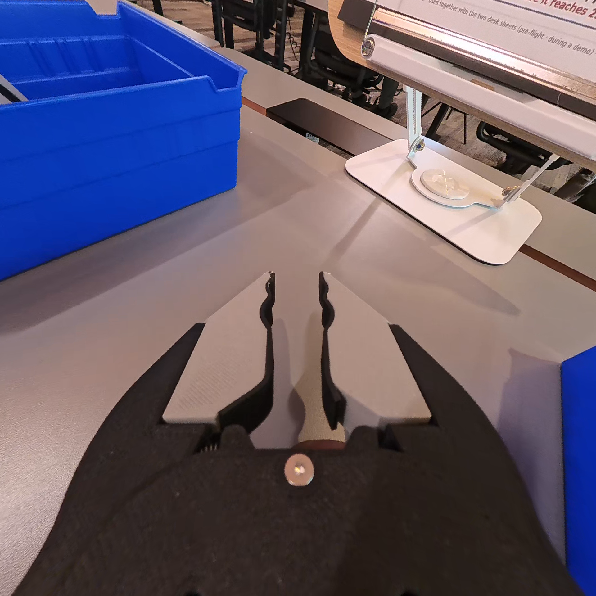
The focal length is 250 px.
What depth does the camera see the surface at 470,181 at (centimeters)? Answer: I'd say 34.5 centimeters.
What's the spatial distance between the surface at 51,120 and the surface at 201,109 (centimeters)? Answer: About 9.5 centimeters apart.
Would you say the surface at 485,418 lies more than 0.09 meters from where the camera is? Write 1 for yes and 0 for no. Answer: 0
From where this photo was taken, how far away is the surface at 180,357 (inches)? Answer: Maybe 3.1 inches.
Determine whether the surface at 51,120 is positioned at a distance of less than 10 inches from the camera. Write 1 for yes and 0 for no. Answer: 1
